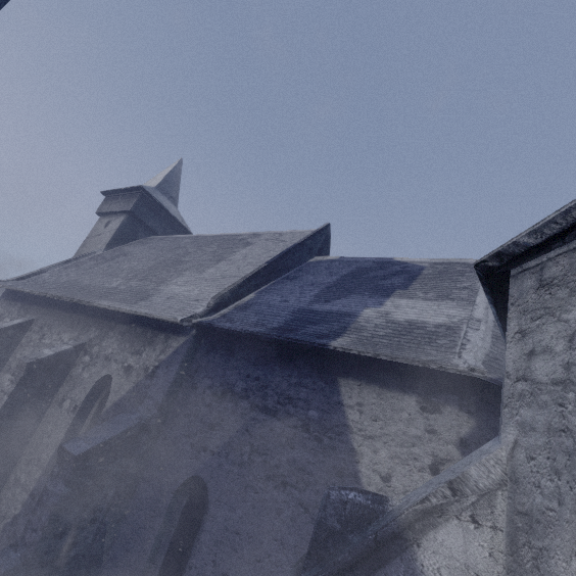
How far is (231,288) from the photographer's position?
30.0ft

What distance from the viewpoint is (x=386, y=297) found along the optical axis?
806 centimetres

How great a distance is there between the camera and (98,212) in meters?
21.2

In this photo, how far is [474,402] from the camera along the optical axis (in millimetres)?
5038

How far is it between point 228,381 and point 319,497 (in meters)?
3.10

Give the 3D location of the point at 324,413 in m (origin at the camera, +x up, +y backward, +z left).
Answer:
(-2.32, -5.92, -0.67)

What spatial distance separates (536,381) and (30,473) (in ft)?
37.0

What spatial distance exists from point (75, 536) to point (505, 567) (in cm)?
755

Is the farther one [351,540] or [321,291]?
[321,291]

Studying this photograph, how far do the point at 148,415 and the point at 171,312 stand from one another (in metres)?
2.58

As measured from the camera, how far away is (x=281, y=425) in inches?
244

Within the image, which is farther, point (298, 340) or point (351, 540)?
point (298, 340)

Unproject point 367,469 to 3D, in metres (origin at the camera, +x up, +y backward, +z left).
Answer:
(-2.94, -5.12, -1.28)

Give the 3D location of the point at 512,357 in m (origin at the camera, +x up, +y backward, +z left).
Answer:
(-0.52, -2.34, -1.64)

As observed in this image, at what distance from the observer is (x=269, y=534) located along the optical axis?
5.33 metres

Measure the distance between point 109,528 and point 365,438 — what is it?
5693 mm

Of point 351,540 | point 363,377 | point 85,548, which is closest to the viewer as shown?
point 351,540

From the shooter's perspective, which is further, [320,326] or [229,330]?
[229,330]

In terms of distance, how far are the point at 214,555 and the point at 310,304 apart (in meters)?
5.42

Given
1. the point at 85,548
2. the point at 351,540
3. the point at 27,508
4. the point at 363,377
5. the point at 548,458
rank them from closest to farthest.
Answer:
the point at 548,458 → the point at 351,540 → the point at 363,377 → the point at 85,548 → the point at 27,508

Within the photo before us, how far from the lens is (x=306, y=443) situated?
578 centimetres

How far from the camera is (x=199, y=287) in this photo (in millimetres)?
10197

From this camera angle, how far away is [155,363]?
823 centimetres
